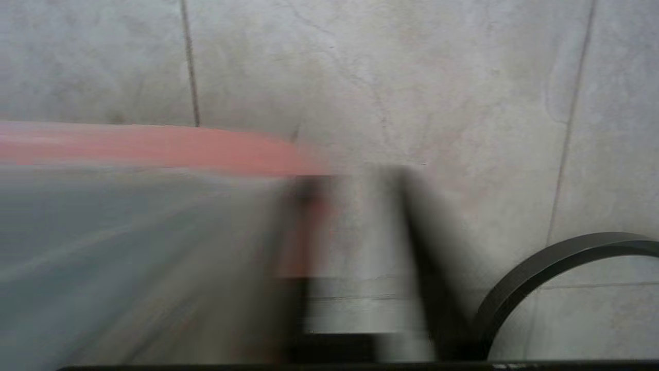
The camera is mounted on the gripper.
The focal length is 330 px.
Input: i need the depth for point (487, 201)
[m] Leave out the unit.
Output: 0.287
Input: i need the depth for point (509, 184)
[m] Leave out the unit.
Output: 0.283
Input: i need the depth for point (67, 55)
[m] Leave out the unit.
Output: 0.234
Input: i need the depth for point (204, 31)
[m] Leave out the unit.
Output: 0.232
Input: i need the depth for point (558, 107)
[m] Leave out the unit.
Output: 0.263
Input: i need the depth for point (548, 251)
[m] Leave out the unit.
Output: 0.300
